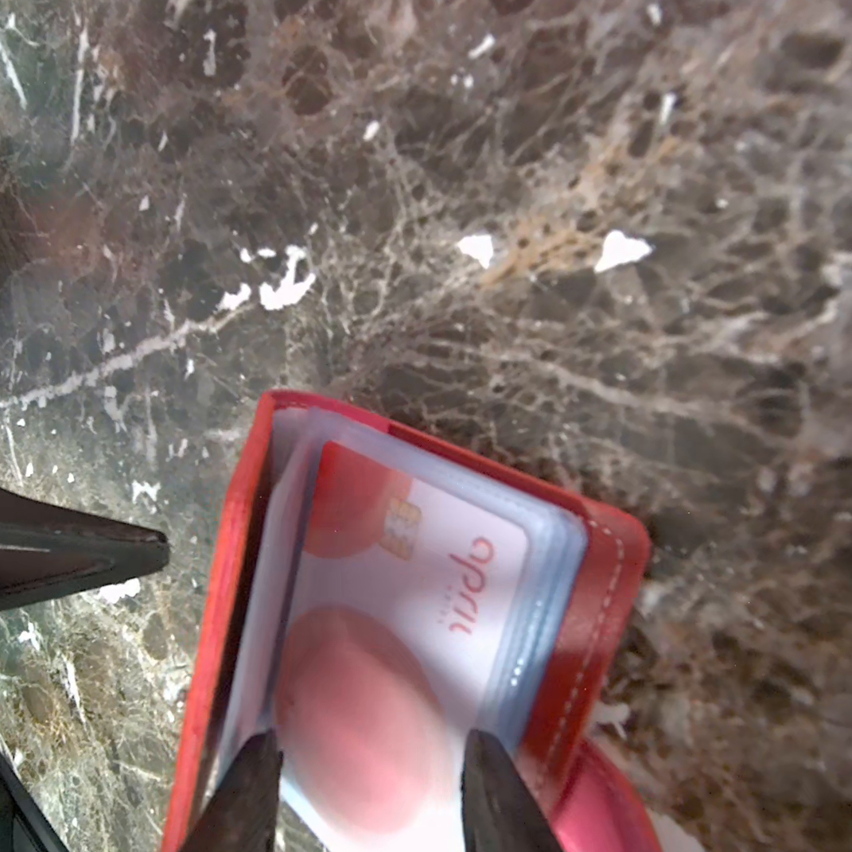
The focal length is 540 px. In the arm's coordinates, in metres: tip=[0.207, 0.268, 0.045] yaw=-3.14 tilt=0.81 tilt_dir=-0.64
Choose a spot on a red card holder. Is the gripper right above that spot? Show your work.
Red card holder: at (606, 585)
Spot straight below the gripper: (403, 731)
Offset right in the picture ~ 0.033 m
Offset up in the picture ~ 0.029 m
Picture right, in the arm's axes = (cos(yaw), sin(yaw)) = (cos(-3.14), sin(-3.14)) = (-1.000, -0.002)
Picture up, in the arm's axes = (-sin(yaw), cos(yaw)) = (0.002, -1.000)
Move = offset right * picture right + offset up * picture up = 0.033 * (-1.000, -0.002) + 0.029 * (0.002, -1.000) = (-0.033, -0.029) m
Target = tip + move = (0.207, 0.268) + (-0.033, -0.029) = (0.174, 0.239) m
Distance to move = sqrt((-0.033)**2 + (-0.029)**2) = 0.044 m
Lined up (within 0.02 m)? 0.044 >= 0.02, so no
